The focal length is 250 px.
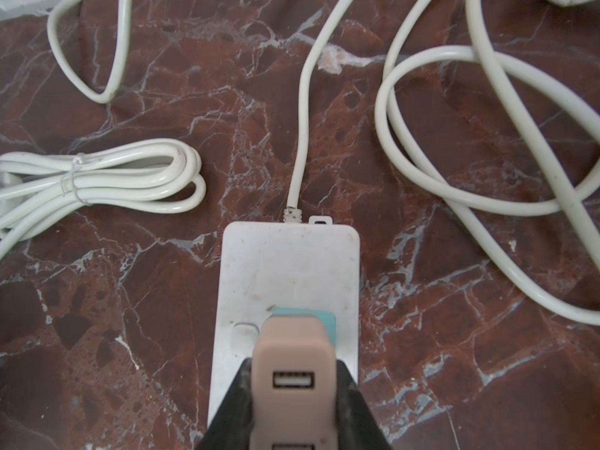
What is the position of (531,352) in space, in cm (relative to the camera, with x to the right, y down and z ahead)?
(13.2, 6.8, 15.0)

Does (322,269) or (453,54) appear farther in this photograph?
(453,54)

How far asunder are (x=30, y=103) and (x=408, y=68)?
30.9 centimetres

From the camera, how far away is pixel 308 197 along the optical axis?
0.176 meters

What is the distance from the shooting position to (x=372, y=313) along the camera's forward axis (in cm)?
16.1

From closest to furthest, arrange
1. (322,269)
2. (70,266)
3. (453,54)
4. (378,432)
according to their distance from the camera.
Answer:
(378,432)
(322,269)
(453,54)
(70,266)

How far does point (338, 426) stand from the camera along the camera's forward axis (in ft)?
0.231

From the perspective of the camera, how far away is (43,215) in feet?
0.550

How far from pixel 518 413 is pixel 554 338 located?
0.044 meters

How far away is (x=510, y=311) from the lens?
0.505 feet

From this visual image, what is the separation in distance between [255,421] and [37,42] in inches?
13.47

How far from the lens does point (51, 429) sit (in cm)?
17.0

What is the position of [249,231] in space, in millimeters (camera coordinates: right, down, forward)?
(-30, 3, 145)

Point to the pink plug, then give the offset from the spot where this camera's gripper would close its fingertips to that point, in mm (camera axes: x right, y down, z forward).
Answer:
[292,347], offset (3, -16, -17)

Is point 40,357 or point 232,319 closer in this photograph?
point 232,319

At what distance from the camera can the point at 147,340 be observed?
0.566 ft

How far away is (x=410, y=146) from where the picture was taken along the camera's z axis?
16.6cm

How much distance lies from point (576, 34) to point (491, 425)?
0.232 meters
